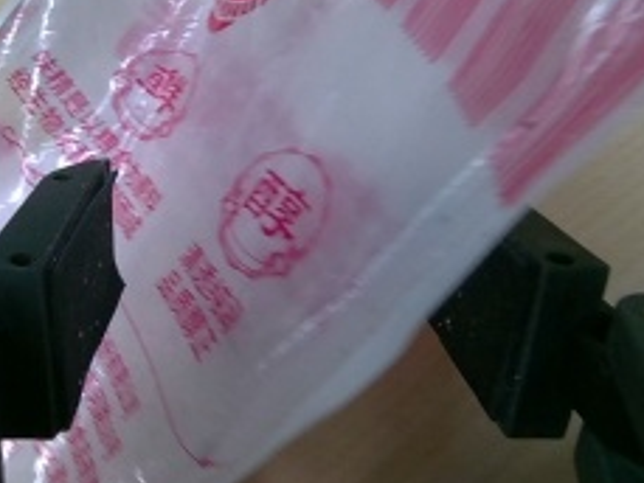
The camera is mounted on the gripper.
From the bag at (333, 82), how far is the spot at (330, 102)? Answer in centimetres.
0.3cm
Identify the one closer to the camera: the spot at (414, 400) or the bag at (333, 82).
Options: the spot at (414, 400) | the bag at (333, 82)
the bag at (333, 82)
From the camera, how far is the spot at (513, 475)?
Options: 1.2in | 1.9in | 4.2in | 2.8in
4.2in
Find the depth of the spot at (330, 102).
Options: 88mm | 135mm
88mm
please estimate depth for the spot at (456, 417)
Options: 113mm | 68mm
113mm
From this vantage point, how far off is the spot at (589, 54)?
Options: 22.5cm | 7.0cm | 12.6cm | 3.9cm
7.0cm
